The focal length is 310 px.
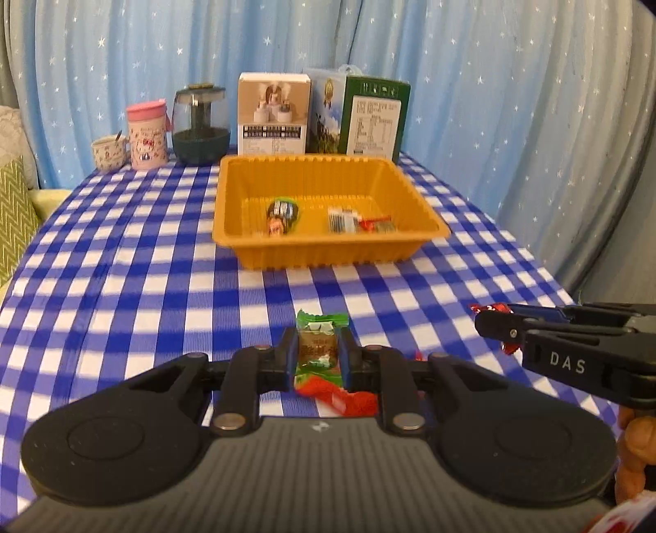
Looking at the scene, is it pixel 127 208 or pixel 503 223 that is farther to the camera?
pixel 503 223

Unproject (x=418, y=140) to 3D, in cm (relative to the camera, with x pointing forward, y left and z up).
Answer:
(84.6, -30.1, 35.8)

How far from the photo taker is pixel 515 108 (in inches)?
29.79

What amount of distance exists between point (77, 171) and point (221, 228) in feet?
3.549

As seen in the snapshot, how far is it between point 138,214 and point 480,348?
1.641 feet

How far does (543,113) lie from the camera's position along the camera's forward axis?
72.3cm

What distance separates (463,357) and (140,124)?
0.676m

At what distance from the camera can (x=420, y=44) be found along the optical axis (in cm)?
66.6

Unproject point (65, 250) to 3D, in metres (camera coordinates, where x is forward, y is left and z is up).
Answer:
(0.329, 0.366, 0.012)

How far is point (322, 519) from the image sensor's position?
0.115ft

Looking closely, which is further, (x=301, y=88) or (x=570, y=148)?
(x=570, y=148)

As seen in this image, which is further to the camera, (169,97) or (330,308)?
(169,97)

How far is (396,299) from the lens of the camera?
33.9 centimetres

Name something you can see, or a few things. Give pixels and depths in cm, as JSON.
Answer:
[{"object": "green carton", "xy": [375, 119], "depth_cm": 49.0}, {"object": "pink mug", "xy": [146, 135], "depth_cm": 52.1}, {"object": "dark jar", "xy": [200, 125], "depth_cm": 54.3}, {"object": "small cup", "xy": [109, 152], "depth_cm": 51.6}, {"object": "orange tray", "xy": [328, 250], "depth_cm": 34.2}, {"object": "green-wrapped candy", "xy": [319, 342], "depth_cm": 14.3}]

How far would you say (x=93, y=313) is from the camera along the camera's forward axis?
263mm

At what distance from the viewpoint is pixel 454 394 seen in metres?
0.068

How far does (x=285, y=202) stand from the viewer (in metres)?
0.429

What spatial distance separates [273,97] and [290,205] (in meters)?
0.236
